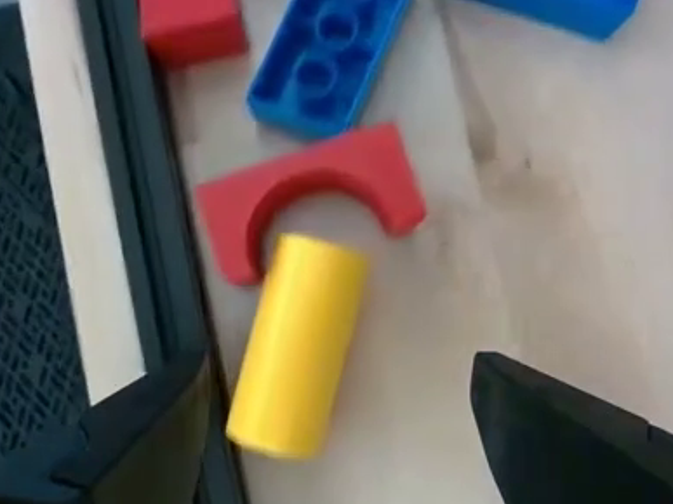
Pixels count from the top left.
Input: How far away from the viewer does the dark rail @ (x=145, y=216) sit?
Output: 17.0 cm.
Input: Please report the distance between the lens and the blue studded brick @ (x=336, y=42).
Output: 17.3 cm.
Input: Let me know the depth of the yellow cylinder block @ (x=296, y=344).
Output: 15.5 cm.
Input: What's the distance from my viewpoint to the red arch block @ (x=306, y=185)?
Output: 16.6 cm.
Input: What is the distance between the camera and pixel (x=249, y=53)?
Output: 19.1 cm.
